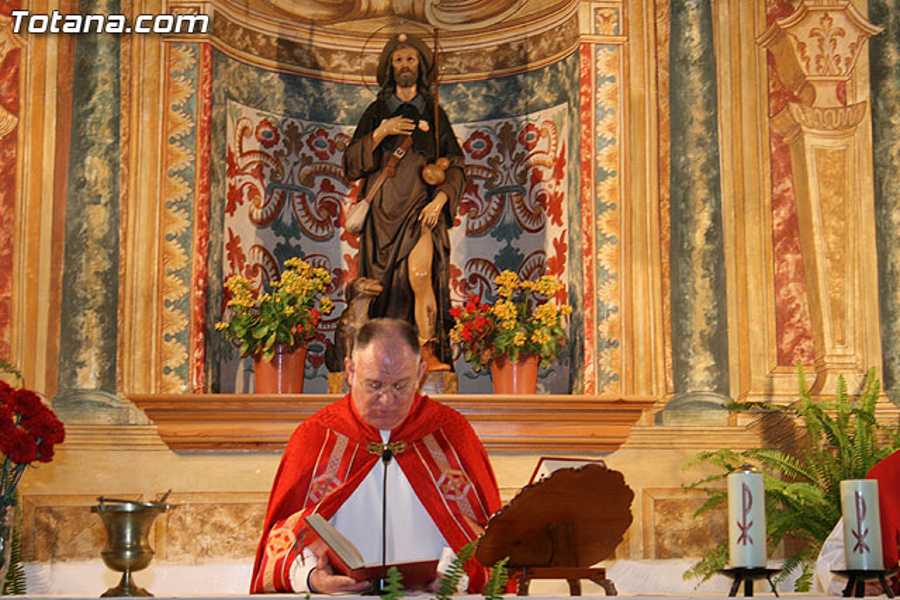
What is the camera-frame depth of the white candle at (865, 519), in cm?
323.0
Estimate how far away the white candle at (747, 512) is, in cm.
317.2
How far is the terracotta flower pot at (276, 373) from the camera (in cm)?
709.0
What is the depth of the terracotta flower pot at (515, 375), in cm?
716.4
